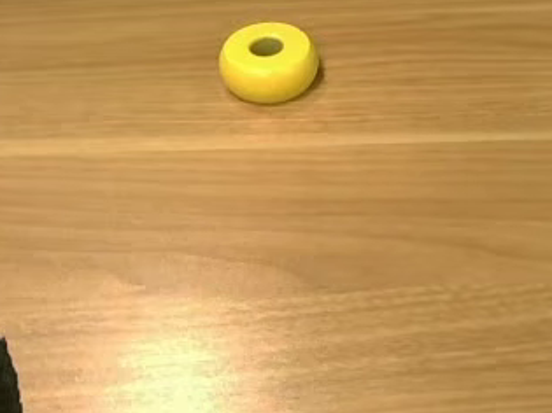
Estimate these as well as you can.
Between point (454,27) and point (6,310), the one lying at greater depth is point (454,27).
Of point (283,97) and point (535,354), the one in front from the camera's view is point (535,354).
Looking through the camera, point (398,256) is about 10.4 inches away.
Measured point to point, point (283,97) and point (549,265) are 5.6 inches apart.
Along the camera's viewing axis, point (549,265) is 10.0 inches out.
